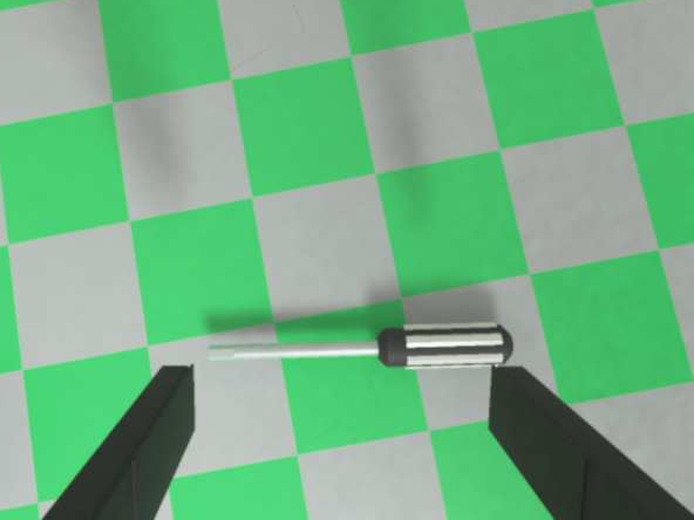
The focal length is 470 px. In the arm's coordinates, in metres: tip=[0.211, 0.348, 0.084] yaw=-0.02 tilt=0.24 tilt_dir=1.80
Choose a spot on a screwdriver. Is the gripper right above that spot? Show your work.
Screwdriver: pixel (397, 347)
Going straight down, the gripper lands at: (340, 364)
Gap right in the picture ≈ 0.021 m
Gap up in the picture ≈ 0.008 m
Picture right, in the arm's axes = (cos(yaw), sin(yaw)) = (cos(-0.02), sin(-0.02)) = (1.000, -0.020)
Picture up, in the arm's axes = (-sin(yaw), cos(yaw)) = (0.020, 1.000)
Move = gap right * picture right + gap up * picture up = 0.021 * (1.000, -0.020) + 0.008 * (0.020, 1.000) = (0.021, 0.008) m
Target = tip + move = (0.211, 0.348) + (0.021, 0.008) = (0.232, 0.356) m
Length of the move = sqrt(0.021^2 + 0.008^2) = 0.022 m
Lined up (within 0.02 m)? 0.022 >= 0.02, so no
